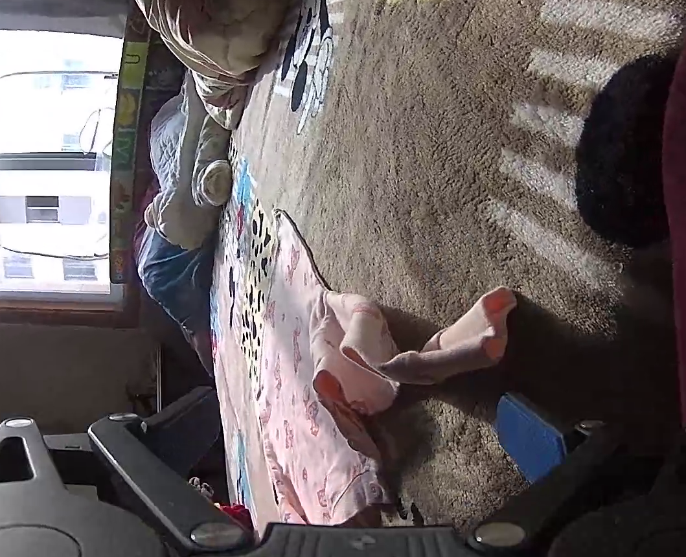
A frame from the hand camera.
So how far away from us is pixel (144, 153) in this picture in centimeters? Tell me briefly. I'd estimate 173.0 centimeters.
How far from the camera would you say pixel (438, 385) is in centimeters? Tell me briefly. Depth: 25.3 centimeters.
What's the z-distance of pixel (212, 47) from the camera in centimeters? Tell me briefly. About 65.9 centimeters from the camera.
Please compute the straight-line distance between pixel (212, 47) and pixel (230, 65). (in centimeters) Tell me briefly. approx 7.4 centimeters
